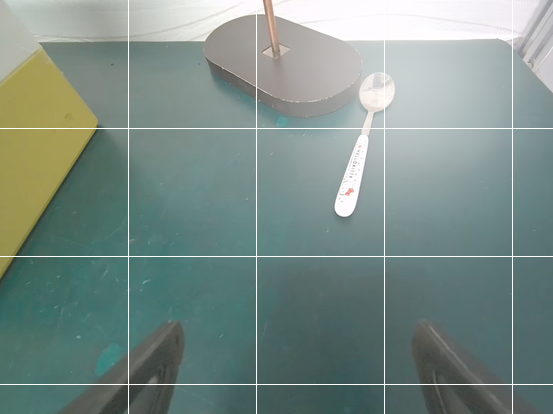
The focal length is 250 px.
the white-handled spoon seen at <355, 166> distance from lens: 8.3 in
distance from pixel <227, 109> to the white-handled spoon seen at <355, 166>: 6.2 in
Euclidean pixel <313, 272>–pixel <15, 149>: 9.0 in
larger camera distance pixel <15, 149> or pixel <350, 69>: pixel <350, 69>
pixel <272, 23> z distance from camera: 10.6 in
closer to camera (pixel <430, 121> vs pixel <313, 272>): pixel <313, 272>
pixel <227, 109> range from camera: 11.0 in
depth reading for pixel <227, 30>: 13.3 in
